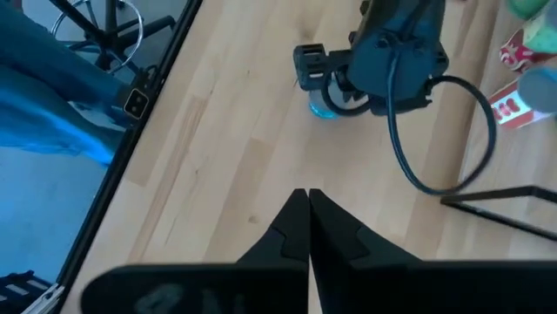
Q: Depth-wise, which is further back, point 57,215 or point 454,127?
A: Point 57,215
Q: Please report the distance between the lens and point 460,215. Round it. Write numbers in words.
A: Forty-two centimetres
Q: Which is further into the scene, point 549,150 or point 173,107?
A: Point 173,107
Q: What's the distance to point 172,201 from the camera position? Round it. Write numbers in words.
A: Forty-seven centimetres
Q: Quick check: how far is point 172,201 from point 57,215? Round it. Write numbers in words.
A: One hundred thirty-one centimetres
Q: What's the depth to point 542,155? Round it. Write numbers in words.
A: Thirty-nine centimetres
